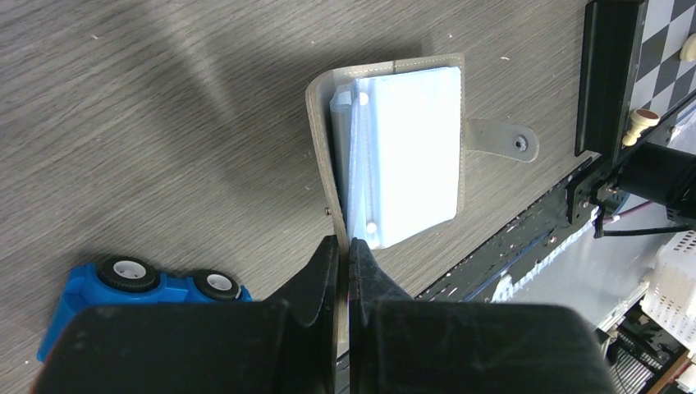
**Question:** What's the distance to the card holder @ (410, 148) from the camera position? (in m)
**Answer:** 0.202

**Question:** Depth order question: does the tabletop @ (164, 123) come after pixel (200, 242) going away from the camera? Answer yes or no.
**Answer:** no

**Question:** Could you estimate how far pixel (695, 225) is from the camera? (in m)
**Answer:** 0.360

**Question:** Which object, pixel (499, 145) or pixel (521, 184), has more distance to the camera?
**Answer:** pixel (521, 184)

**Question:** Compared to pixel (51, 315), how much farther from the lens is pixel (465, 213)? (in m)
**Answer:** 0.147

